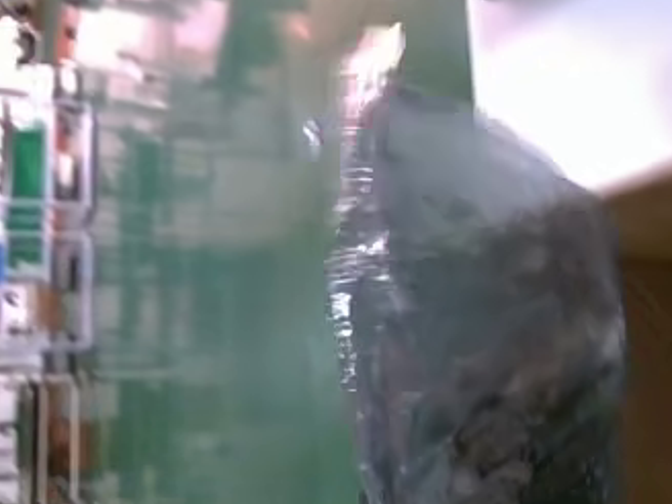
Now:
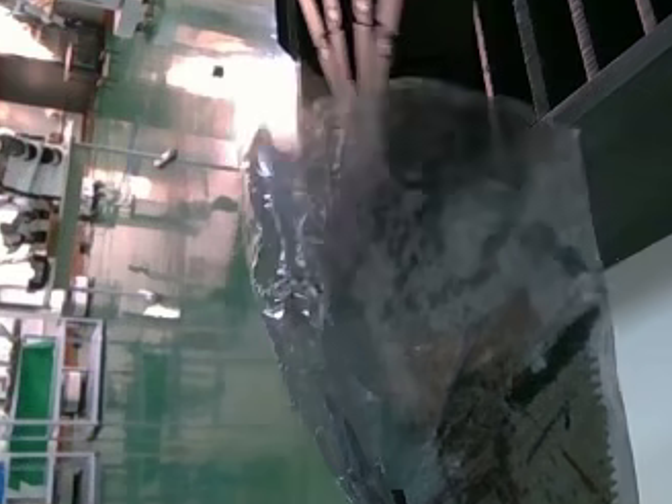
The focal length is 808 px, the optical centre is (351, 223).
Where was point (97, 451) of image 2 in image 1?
[92, 234]
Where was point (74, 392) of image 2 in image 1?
[67, 176]
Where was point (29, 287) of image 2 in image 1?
[16, 65]
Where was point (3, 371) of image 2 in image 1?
out of view
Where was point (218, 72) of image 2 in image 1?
out of view
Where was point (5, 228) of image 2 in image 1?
out of view
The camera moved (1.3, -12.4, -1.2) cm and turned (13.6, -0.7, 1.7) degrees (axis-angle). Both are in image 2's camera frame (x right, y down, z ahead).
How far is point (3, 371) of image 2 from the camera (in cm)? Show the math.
In image 1: out of view, so can't triangulate
Depth: about 637.5 cm
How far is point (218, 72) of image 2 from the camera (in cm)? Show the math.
In image 1: out of view, so can't triangulate
Depth: about 448.9 cm
